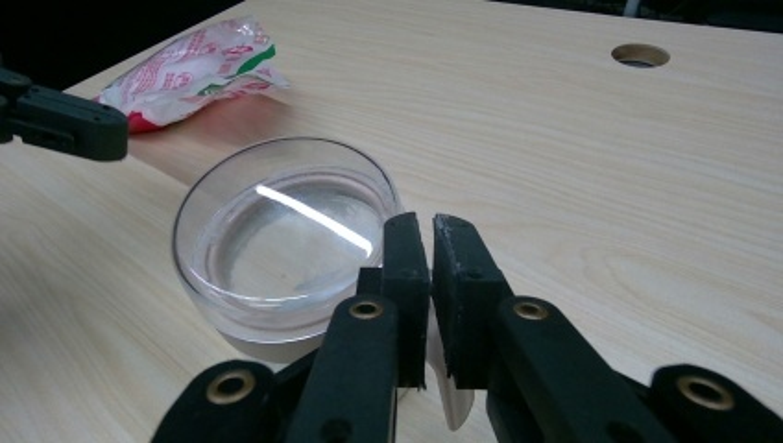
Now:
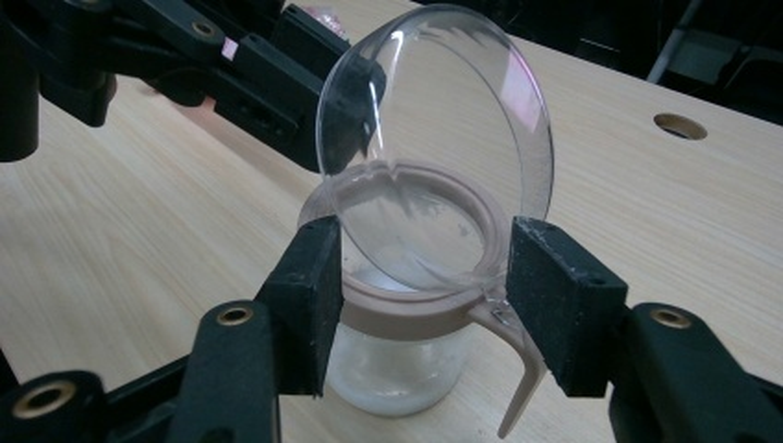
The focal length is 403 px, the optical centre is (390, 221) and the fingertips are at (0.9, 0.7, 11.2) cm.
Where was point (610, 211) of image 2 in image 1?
[568, 163]
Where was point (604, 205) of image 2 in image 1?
[562, 158]
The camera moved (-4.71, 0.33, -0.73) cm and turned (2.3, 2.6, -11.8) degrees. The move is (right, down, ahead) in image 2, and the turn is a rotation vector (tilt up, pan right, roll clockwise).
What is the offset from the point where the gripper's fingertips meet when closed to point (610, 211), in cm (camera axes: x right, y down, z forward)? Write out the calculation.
Same point in image 1: (568, 163)
Lens distortion: small
With the camera's turn undone = (568, 163) rotated by (-2.3, -2.6, 11.8) degrees = (552, 215)
Disparity in x = 552 − 610 = -58 px
Pixels from centre = 552 − 390 = 162 px
Depth = (focal length × move right − pixels from centre × move ahead) / disparity = (403 × (-4.71) − 162 × (-0.73)) / (-58) = (-1898.13 − (-118.26)) / (-58) = -1779.87 / (-58) = 30.7 cm
Right of the camera = (x − centre x) × depth / focal length = (610 − 390) × 30.7 / 403 = 16.8 cm
Down from the camera = (y − centre y) × depth / focal length = (211 − 221) × 30.7 / 403 = -0.8 cm
Offset = (right, down, depth) − fingertips = (16.8, -0.8, 30.7) − (0.9, 0.7, 11.2) = (15.9, -1.5, 19.5) cm
If I closed now, would that point be between the fingertips? no
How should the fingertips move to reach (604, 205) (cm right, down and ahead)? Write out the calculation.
Same point in image 1: (562, 158)
Lens distortion: small
With the camera's turn undone = (562, 158) rotated by (-2.3, -2.6, 11.8) degrees = (548, 209)
Disparity in x = 548 − 604 = -56 px
Pixels from centre = 548 − 390 = 158 px
Depth = (focal length × move right − pixels from centre × move ahead) / disparity = (403 × (-4.71) − 158 × (-0.73)) / (-56) = (-1898.13 − (-115.34)) / (-56) = -1782.79 / (-56) = 31.8 cm
Right of the camera = (x − centre x) × depth / focal length = (604 − 390) × 31.8 / 403 = 16.9 cm
Down from the camera = (y − centre y) × depth / focal length = (205 − 221) × 31.8 / 403 = -1.3 cm
Offset = (right, down, depth) − fingertips = (16.9, -1.3, 31.8) − (0.9, 0.7, 11.2) = (16.0, -2.0, 20.6) cm
If I closed now, would that point be between the fingertips? no
